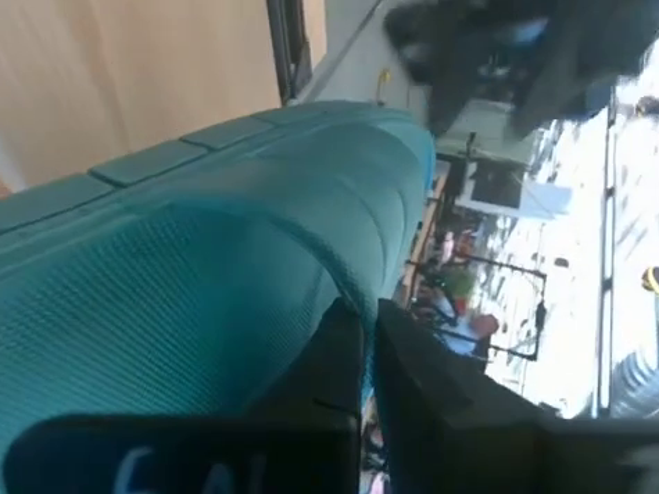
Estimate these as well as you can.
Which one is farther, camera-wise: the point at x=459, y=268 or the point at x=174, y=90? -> the point at x=459, y=268
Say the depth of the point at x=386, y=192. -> 13 cm
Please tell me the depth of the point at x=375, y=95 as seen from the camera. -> 432 cm
